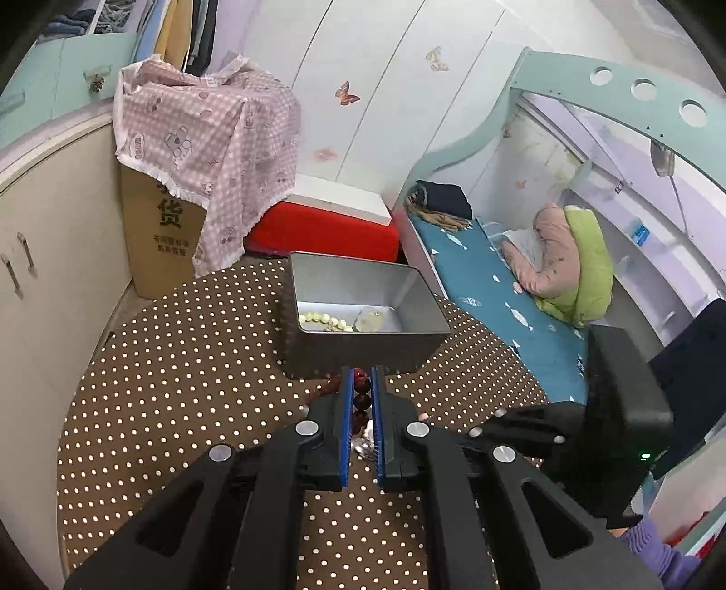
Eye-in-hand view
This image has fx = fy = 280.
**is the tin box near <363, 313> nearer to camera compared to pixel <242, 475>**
No

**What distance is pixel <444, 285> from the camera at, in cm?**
106.1 cm.

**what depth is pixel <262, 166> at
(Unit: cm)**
The camera is 88.0 cm from pixel <262, 166>.

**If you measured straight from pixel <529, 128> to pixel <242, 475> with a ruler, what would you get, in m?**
~1.987 m

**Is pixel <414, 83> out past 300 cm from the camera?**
No

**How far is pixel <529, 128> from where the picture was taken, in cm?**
About 127.6 cm from the camera.

